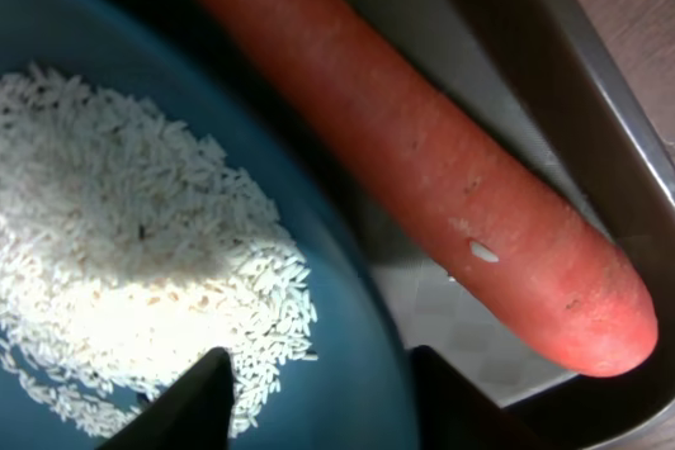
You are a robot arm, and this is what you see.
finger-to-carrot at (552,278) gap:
5.4 centimetres
